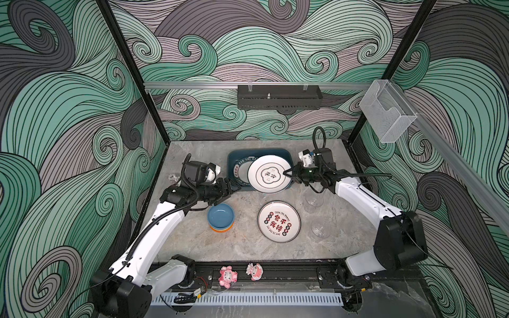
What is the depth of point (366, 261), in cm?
55.8
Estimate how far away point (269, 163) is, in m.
0.890
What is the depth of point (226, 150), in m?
1.214
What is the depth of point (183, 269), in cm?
62.5
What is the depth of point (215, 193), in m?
0.650
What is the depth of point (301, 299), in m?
0.705
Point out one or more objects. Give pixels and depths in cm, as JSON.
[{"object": "orange shallow bowl", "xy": [220, 231], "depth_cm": 81.1}, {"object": "white slotted cable duct", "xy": [261, 298], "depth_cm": 71.0}, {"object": "pink plush pig figure", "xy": [227, 276], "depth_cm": 72.0}, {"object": "pink white small figure", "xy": [256, 271], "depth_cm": 73.4}, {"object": "clear plastic cup", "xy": [319, 230], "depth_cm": 87.3}]
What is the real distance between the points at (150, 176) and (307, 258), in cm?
90.7
